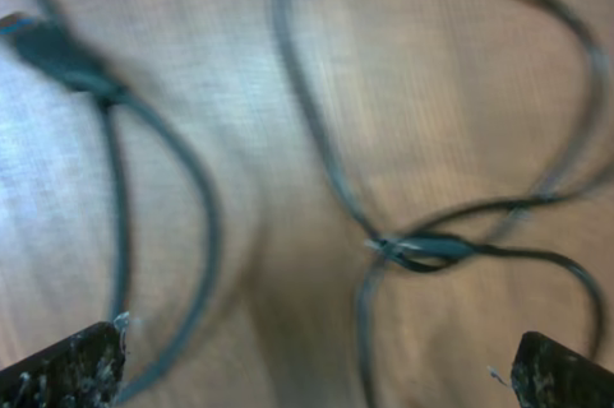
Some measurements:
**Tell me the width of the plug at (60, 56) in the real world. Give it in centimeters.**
1.6 cm

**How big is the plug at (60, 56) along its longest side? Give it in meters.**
0.043 m

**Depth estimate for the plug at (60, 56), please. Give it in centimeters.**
13.6 cm

